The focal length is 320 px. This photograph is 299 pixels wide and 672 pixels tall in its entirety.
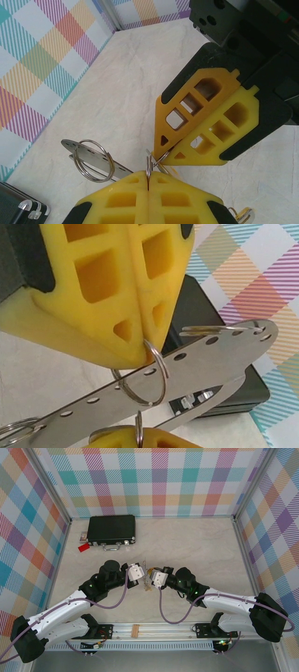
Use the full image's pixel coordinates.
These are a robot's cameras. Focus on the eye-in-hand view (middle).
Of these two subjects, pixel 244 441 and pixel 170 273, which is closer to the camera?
pixel 170 273

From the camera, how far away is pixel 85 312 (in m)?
0.067

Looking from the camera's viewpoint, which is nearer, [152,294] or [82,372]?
[152,294]

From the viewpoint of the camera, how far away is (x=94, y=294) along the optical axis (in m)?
0.075

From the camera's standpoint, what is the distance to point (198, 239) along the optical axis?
80.3 cm

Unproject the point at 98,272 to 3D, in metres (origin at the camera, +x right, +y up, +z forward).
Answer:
(-0.011, 0.014, 0.072)

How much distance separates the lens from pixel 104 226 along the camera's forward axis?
6.7 cm

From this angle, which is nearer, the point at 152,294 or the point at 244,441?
the point at 152,294

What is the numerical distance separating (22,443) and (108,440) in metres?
0.078

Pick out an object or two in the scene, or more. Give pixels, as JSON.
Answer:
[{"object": "keyring", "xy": [143, 376]}]

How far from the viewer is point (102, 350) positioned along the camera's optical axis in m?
0.075

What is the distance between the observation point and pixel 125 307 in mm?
75

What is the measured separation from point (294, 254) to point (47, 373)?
52.8cm

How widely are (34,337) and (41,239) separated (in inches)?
0.99

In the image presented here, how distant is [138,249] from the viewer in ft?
0.245

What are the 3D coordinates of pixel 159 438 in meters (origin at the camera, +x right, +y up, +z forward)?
(0.003, -0.026, 0.084)

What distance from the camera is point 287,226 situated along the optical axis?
65.5 centimetres

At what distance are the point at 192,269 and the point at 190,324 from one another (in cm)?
31.8
